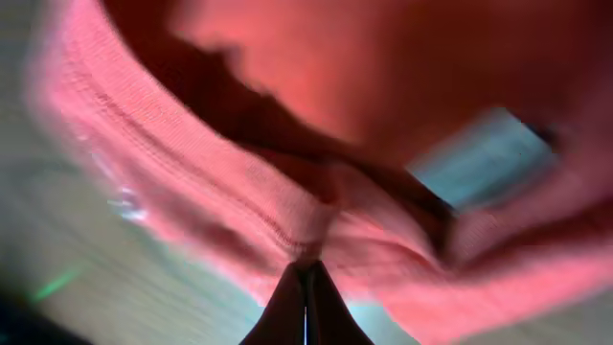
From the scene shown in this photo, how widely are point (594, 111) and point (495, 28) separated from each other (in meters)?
0.047

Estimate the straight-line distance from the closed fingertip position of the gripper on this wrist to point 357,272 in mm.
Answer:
75

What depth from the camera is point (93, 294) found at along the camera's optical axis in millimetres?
251

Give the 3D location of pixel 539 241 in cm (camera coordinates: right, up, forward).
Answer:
(9.9, -2.9, 12.8)

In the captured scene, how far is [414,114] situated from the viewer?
131 mm

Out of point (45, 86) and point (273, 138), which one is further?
point (45, 86)

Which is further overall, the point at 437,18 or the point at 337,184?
the point at 337,184

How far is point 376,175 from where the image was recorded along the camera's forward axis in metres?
0.146

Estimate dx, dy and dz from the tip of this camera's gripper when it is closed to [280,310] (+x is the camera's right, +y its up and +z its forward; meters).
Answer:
(-0.005, 0.006, -0.031)

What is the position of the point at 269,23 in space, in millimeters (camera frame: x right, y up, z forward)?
(-15, 63, 132)

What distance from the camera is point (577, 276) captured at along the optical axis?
0.127 metres

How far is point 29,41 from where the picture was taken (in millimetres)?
173

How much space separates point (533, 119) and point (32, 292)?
388 mm

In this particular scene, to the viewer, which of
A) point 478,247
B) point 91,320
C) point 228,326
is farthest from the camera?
point 91,320

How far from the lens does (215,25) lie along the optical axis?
137 millimetres

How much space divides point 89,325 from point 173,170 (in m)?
0.219

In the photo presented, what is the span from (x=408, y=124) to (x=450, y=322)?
106mm

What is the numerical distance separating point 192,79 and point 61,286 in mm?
235

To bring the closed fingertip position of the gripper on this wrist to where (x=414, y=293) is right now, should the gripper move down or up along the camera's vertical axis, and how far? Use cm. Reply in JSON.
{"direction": "down", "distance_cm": 2.7}

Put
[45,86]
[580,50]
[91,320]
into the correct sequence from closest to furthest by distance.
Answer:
[580,50], [45,86], [91,320]

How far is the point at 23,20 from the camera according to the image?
0.169m

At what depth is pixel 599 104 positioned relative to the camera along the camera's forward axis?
11.1 centimetres

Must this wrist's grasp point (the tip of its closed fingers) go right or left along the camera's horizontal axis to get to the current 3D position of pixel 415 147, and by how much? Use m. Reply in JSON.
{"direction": "right", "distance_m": 0.049}

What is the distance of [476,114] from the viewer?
0.406 feet

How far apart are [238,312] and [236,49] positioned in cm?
16.9

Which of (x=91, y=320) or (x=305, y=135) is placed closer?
(x=305, y=135)

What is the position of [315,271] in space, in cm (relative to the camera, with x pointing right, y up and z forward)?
(0.3, -2.7, 8.3)
